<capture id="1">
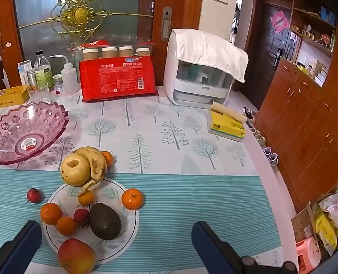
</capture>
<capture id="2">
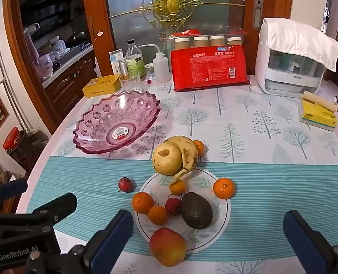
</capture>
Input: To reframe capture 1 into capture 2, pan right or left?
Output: left
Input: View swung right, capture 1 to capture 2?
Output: no
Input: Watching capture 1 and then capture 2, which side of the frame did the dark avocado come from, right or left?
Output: left
